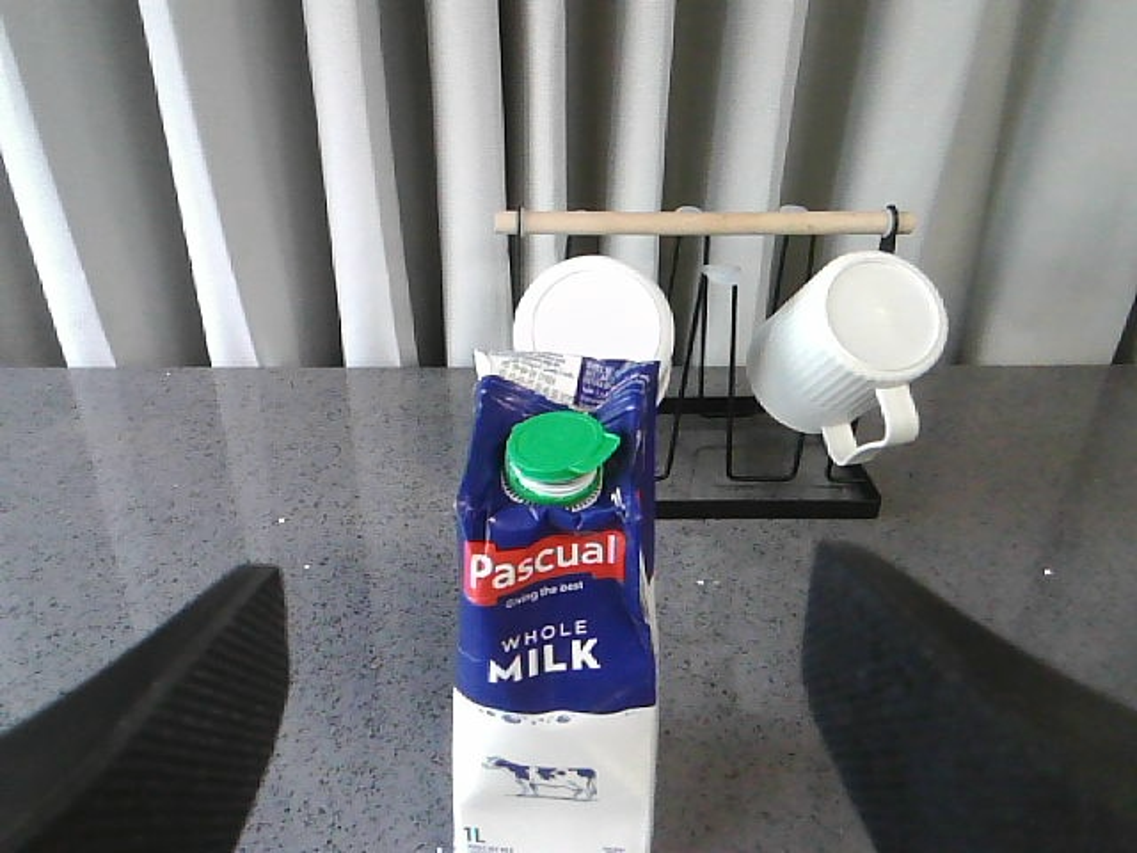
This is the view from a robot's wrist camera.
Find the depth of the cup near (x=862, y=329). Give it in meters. Roughly 0.454 meters from the viewpoint.
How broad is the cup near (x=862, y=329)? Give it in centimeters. Close to 11.4 centimeters.
